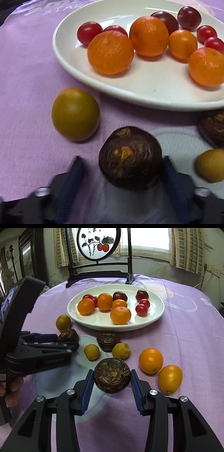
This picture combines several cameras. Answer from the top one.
Measure the width of the olive-green round fruit at pixel x=75, y=113 from the image. -> 39 millimetres
